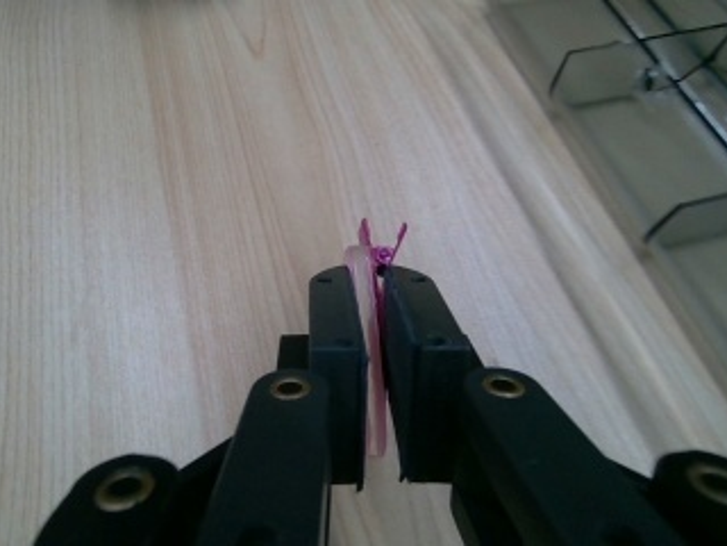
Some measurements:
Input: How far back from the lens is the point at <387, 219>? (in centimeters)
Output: 15.4
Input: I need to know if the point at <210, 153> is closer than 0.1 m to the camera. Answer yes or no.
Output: No
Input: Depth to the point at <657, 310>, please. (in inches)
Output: 5.8
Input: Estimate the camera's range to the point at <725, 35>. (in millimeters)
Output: 172
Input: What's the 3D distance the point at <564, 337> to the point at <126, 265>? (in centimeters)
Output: 12.7
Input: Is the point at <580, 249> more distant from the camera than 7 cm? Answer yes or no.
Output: Yes
